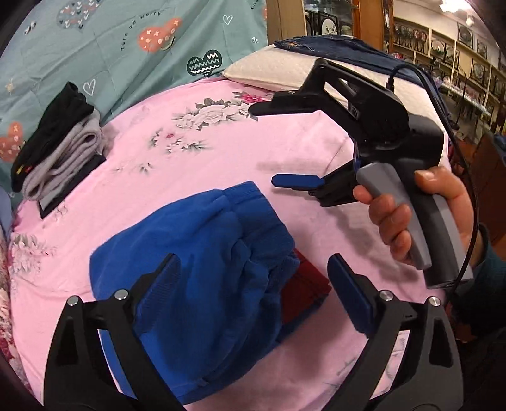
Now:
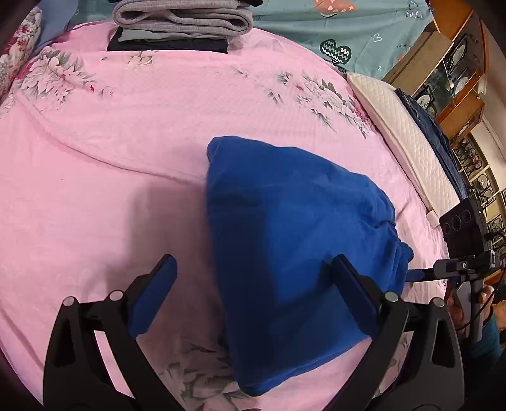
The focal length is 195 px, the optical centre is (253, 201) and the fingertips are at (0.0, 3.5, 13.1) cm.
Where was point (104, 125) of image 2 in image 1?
[61, 274]
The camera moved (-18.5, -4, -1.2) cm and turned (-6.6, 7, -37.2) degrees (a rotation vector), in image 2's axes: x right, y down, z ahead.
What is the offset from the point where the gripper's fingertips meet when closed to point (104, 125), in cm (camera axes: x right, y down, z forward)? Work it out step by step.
In image 1: (61, 274)
Lens distortion: too large to triangulate
Depth: about 15.8 cm
Right of the camera: about -16.6 cm
Down from the camera: about -8.5 cm
From the fingertips = (right, down, depth) - fingertips = (-16.6, -8.5, 15.8) - (0.0, 3.5, 13.1) = (-16.6, -12.0, 2.7) cm
Between the fingers? no
